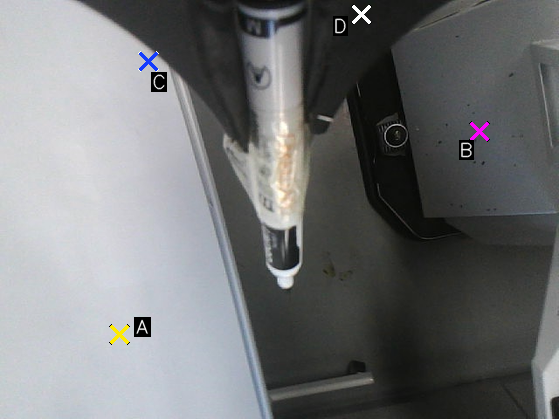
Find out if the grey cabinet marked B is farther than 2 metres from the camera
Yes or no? No
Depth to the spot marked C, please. About 0.419 metres
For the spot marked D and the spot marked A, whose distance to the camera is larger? The spot marked A
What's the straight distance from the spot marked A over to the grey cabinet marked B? About 0.580 metres
